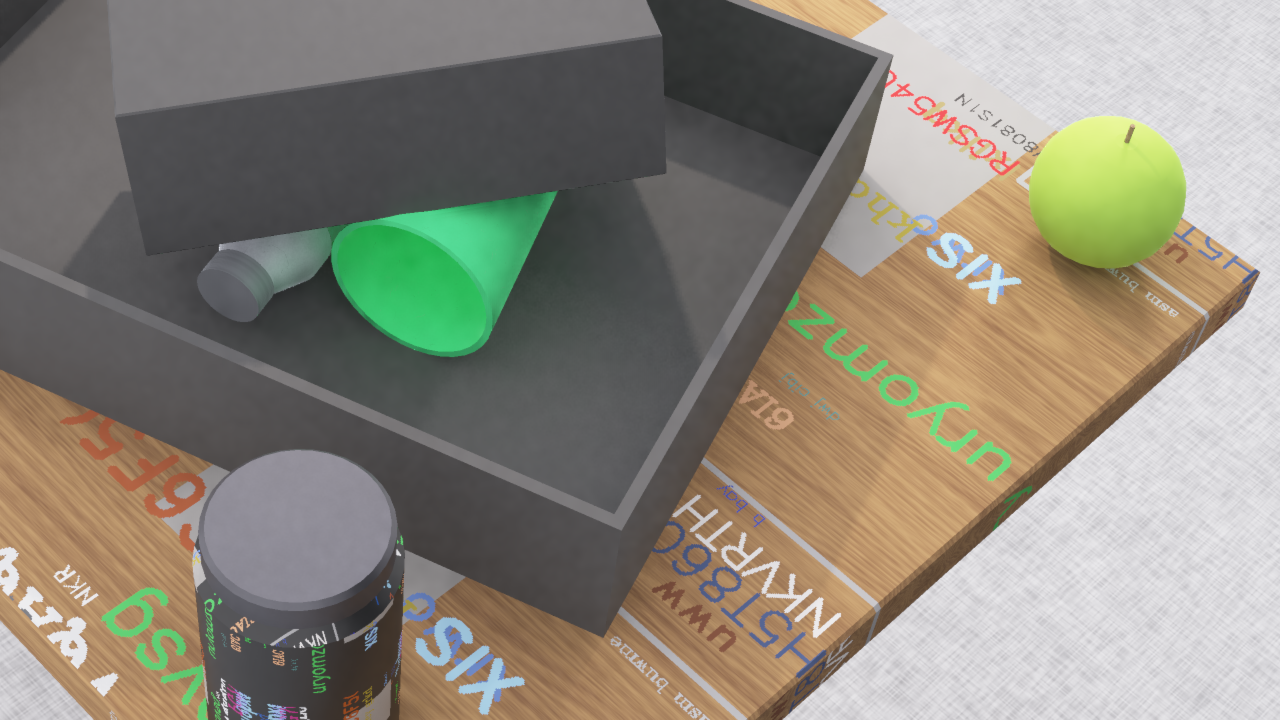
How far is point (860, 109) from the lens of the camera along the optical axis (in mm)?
960

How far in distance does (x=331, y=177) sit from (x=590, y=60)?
0.376 feet

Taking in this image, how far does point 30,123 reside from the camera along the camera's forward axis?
1.002m

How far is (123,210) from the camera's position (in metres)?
0.973

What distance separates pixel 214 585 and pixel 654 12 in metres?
0.417

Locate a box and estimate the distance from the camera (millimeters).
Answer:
[374, 108], 853 millimeters

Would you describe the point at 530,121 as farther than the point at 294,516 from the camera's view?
Yes

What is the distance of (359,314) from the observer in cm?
94.9

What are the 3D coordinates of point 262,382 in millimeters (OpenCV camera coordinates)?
(-146, 9, 835)

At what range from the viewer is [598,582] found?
2.734 feet

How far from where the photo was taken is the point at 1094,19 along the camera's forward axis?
2.357 metres

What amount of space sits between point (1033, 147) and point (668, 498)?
0.309 m

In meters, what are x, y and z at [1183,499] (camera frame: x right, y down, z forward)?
(0.491, 0.126, 1.946)

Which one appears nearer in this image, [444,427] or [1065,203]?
[444,427]

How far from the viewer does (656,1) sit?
1017 millimetres

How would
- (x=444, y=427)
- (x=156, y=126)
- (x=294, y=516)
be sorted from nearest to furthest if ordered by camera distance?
(x=294, y=516) → (x=156, y=126) → (x=444, y=427)

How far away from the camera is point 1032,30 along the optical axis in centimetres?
233.4

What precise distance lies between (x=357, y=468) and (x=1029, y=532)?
4.101ft
